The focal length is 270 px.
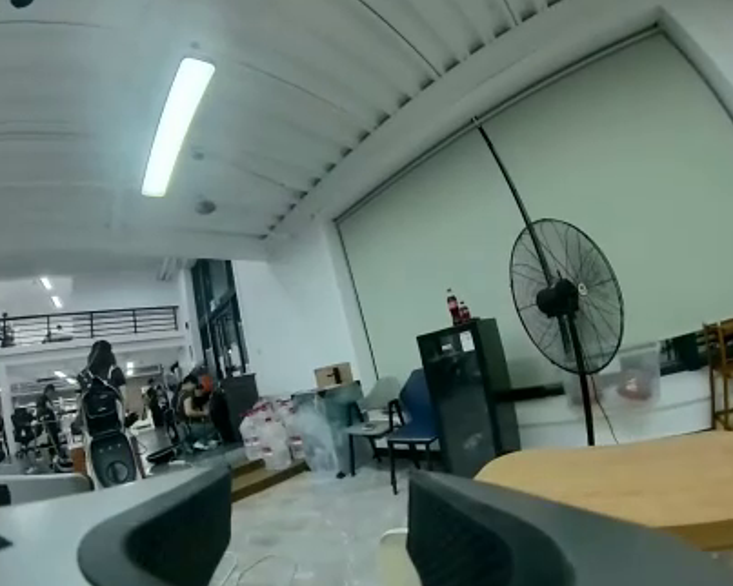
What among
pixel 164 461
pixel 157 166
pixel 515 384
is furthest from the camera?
pixel 164 461

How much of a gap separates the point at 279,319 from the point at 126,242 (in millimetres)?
2069

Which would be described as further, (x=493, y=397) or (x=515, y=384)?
(x=515, y=384)

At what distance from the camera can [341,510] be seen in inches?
58.07

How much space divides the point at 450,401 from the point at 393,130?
7.255 feet

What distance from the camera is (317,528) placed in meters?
1.276

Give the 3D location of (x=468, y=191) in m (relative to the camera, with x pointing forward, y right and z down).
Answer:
(2.205, 0.831, -0.827)

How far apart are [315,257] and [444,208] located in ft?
4.822

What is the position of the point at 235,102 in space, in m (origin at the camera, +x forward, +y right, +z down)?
(1.682, -0.874, -1.408)

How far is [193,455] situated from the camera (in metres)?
2.296

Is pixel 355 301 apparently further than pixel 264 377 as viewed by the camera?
No

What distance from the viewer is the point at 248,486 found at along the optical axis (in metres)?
1.851

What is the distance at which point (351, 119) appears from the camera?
7.361ft

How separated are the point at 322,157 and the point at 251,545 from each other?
3189mm

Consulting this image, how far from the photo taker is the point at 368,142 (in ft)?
8.181

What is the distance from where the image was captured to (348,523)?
51.47 inches

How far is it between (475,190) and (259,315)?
10.613ft

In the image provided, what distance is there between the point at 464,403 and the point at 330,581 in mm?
1139

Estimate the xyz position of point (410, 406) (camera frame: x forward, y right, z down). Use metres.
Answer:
(2.005, 0.356, 0.866)

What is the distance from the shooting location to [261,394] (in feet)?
12.509

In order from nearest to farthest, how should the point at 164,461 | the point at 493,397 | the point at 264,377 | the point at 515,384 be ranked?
the point at 493,397 → the point at 515,384 → the point at 164,461 → the point at 264,377

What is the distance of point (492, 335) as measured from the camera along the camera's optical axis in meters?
1.587

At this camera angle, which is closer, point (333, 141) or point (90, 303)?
point (333, 141)
